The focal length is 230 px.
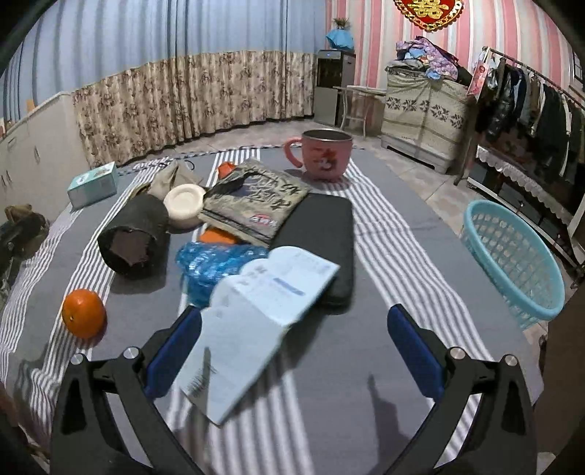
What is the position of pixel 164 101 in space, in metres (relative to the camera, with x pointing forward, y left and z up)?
(1.598, 1.235, 1.323)

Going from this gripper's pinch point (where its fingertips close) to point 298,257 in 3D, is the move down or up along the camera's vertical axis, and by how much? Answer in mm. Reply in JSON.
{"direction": "up", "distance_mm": 23}

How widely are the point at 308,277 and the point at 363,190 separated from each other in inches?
8.55

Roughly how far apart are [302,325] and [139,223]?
16.2 centimetres

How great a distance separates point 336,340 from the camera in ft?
0.505

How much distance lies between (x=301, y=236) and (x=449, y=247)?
0.190 meters

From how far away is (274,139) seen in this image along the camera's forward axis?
201.6 centimetres

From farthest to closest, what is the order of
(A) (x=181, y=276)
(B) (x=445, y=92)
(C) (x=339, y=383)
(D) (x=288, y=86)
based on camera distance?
(D) (x=288, y=86)
(B) (x=445, y=92)
(A) (x=181, y=276)
(C) (x=339, y=383)

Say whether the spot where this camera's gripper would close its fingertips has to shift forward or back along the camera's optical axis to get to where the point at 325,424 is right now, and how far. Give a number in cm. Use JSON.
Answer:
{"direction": "back", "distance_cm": 2.5}

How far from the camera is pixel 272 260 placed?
0.538ft

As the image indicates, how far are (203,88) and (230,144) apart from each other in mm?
741

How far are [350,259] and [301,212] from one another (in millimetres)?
81

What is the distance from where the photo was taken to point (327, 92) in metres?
2.347

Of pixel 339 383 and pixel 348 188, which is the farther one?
pixel 348 188

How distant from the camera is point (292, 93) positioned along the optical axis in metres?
2.424

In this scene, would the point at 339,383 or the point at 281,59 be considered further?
the point at 281,59

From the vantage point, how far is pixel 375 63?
191.8cm

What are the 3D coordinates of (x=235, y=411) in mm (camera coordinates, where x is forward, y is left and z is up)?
(110, 37, -110)

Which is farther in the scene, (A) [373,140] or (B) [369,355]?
(A) [373,140]

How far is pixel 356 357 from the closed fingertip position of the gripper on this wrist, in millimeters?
67

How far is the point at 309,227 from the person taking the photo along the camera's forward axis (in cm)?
22.8

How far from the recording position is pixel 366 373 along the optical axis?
131 millimetres

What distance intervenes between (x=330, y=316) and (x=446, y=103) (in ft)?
6.741

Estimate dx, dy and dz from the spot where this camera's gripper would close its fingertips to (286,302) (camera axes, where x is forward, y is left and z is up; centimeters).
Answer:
(0.5, 0.6, -0.2)

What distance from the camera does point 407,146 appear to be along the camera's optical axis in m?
1.798

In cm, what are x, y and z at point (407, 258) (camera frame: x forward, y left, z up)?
(21.9, -12.2, -2.1)

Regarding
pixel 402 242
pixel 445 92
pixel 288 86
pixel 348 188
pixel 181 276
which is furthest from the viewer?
pixel 288 86
